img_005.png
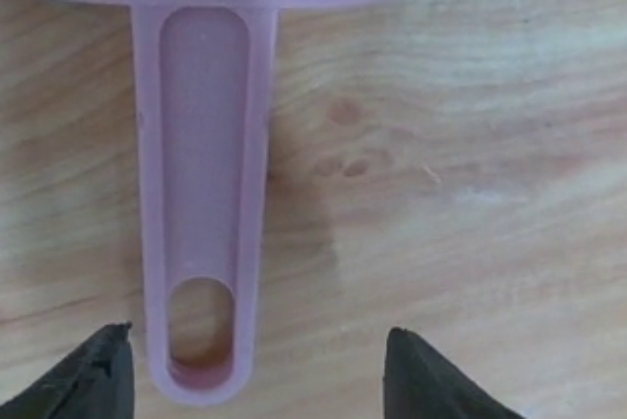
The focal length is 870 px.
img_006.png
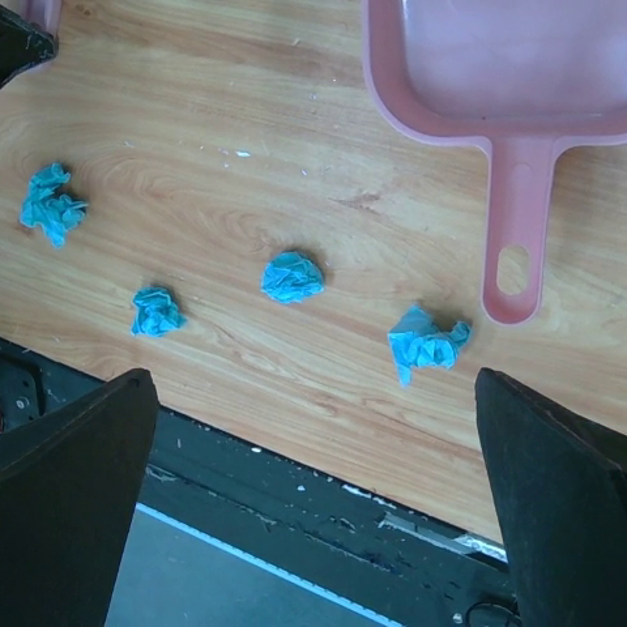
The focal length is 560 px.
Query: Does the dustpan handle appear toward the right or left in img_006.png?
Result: right
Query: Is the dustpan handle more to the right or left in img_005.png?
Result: left
